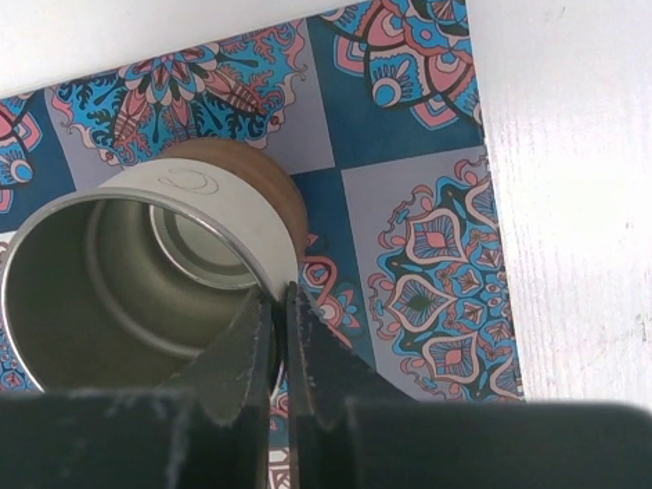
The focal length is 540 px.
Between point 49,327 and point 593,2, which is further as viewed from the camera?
point 593,2

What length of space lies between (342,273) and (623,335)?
0.364 ft

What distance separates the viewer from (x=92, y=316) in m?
0.164

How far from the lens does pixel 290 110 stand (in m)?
0.209

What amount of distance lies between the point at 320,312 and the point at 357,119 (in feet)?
0.264

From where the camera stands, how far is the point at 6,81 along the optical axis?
0.720 feet

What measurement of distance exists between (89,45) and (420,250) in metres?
0.158

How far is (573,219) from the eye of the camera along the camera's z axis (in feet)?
0.683

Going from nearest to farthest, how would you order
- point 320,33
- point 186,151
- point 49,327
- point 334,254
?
point 49,327 < point 186,151 < point 320,33 < point 334,254

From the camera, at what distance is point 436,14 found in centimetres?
19.2

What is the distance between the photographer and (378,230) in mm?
217

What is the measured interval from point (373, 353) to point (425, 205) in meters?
0.067

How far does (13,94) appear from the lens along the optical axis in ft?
0.724

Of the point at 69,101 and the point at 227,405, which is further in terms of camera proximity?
the point at 69,101

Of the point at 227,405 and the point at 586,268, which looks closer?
the point at 227,405

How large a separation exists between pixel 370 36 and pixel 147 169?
0.101m

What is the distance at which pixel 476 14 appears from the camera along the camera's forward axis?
19.3cm

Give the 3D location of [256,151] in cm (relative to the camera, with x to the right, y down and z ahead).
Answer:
(-2.6, -3.5, 20.1)

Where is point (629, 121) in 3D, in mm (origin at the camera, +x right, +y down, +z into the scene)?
(107, -44, 197)

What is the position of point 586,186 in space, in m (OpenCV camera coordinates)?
(0.095, -0.022, 0.204)

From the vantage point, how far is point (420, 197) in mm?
212

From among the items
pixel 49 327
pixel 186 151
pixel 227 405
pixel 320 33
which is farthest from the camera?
pixel 320 33

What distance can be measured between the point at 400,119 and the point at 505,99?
3.8 cm
